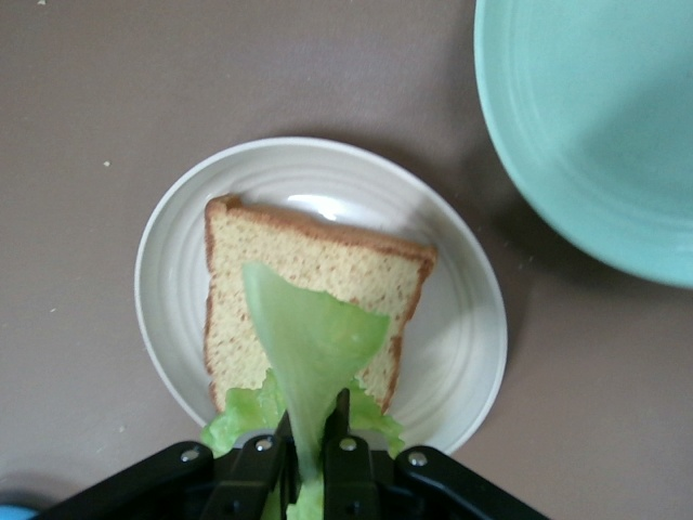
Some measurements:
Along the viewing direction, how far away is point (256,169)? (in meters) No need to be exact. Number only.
0.20
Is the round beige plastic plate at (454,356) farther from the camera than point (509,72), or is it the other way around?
round beige plastic plate at (454,356)
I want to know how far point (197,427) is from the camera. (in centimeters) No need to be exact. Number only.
30
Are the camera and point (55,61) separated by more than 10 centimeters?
yes
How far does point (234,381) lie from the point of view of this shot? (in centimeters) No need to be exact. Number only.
24
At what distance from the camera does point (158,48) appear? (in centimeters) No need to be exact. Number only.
21
